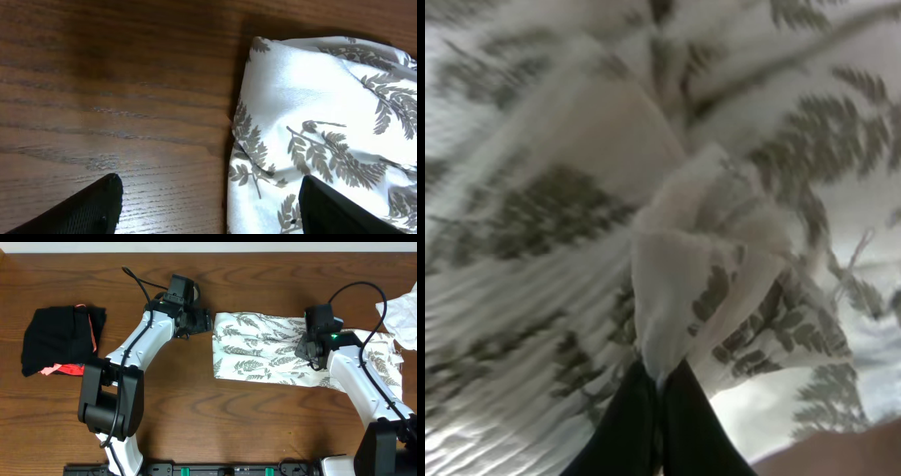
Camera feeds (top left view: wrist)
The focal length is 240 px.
- tool tip to the dress near 323,117: 9.7 centimeters
